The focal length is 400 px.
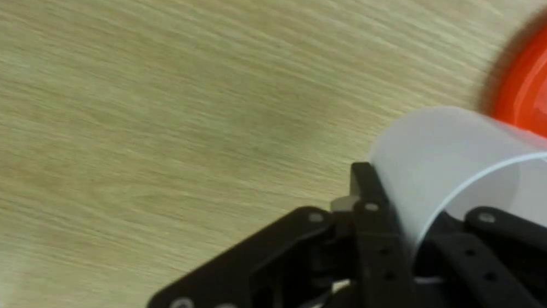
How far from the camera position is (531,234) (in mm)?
107

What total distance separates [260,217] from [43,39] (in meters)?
0.156

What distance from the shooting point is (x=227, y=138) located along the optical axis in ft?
0.777

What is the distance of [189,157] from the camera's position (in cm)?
24.3

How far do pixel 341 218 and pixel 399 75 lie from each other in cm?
11.9

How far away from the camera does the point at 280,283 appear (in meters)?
0.106

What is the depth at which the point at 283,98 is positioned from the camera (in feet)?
0.735

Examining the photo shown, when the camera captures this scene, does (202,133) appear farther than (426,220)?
Yes

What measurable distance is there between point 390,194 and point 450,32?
0.116 metres

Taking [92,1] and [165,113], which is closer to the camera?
[92,1]

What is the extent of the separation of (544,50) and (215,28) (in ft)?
0.568

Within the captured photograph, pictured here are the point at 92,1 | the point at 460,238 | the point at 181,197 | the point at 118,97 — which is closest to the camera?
the point at 460,238

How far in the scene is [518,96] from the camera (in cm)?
21.4

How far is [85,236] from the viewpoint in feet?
0.897

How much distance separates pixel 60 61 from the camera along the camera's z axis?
0.699 ft

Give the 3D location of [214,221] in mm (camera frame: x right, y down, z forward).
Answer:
(-38, 44, 269)

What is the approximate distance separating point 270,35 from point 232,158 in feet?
0.253

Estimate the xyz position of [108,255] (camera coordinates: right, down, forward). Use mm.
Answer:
(-110, 68, 282)

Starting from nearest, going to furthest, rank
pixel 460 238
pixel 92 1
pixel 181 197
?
pixel 460 238, pixel 92 1, pixel 181 197

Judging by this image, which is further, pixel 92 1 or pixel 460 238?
pixel 92 1

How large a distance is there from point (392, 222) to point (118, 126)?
0.171 meters

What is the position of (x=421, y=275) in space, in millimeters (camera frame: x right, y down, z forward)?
(40, 33, 107)

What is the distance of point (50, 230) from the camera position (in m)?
0.271
